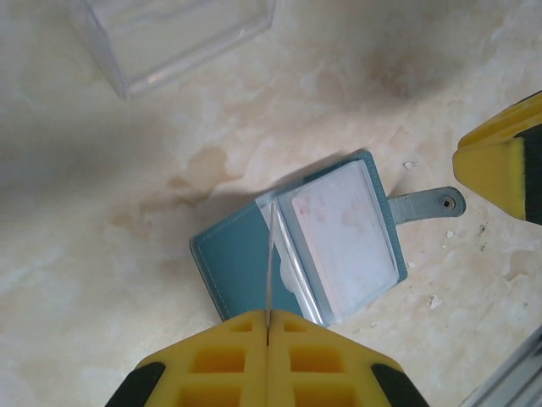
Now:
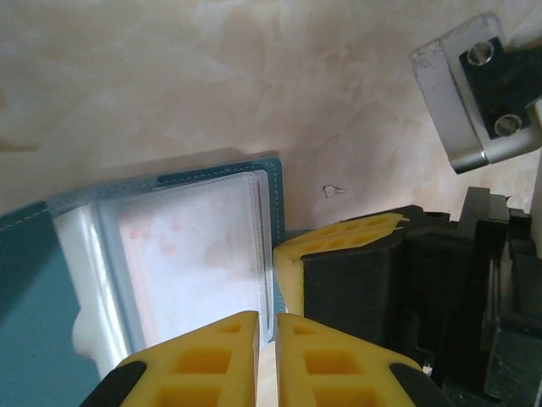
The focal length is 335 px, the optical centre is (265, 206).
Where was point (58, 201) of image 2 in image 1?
[257, 202]
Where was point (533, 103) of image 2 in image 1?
moved
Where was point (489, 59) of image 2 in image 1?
moved
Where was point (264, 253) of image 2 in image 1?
[377, 214]
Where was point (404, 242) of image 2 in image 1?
moved
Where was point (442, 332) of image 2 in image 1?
moved
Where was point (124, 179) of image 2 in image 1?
[285, 183]
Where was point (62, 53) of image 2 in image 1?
[246, 124]
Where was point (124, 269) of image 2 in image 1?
[300, 233]
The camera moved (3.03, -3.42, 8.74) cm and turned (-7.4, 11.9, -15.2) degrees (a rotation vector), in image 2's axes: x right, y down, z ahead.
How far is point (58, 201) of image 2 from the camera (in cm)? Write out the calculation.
Match in image 1: (257, 202)
Lens distortion: small
Without the rotation = (257, 202) rotated by (7.4, -11.9, 15.2) degrees = (194, 147)
Shift in x = 194 - 58 = 136 px
Pixels from centre = 194 - 265 = -71 px
Depth = (focal length × move right - pixels from centre × move ahead) / shift = (335 × 3.03 - (-71) × 8.74) / 136 = (1015.05 - (-620.54)) / 136 = 1635.59 / 136 = 12.0 cm
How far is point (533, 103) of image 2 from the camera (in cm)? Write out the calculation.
Match in image 1: it moved, so can't triangulate
Estimated depth ≈ 8.7 cm
